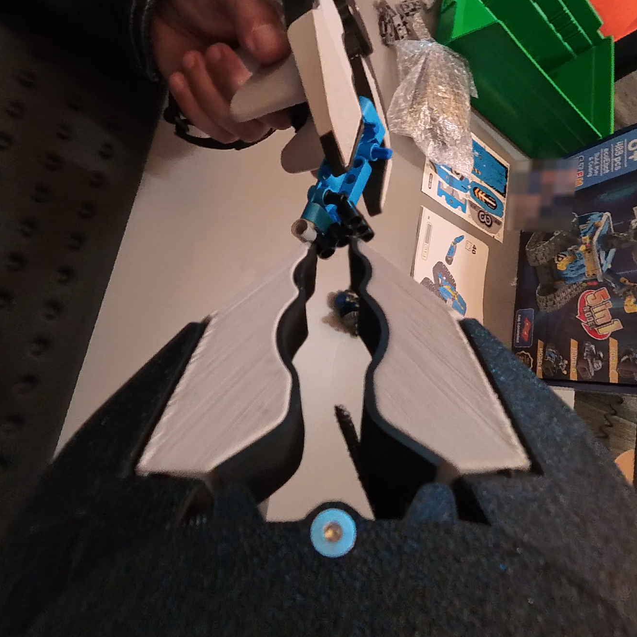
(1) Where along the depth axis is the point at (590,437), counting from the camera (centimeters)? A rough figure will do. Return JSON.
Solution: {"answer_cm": 7}
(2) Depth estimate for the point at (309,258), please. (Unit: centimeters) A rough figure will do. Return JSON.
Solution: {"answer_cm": 12}
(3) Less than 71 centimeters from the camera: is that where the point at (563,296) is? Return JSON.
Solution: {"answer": true}
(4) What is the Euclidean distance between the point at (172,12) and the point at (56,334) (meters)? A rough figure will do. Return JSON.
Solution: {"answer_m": 0.20}
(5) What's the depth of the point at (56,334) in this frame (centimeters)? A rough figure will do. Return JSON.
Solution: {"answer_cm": 24}
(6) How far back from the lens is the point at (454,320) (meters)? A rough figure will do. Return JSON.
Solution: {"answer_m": 0.09}
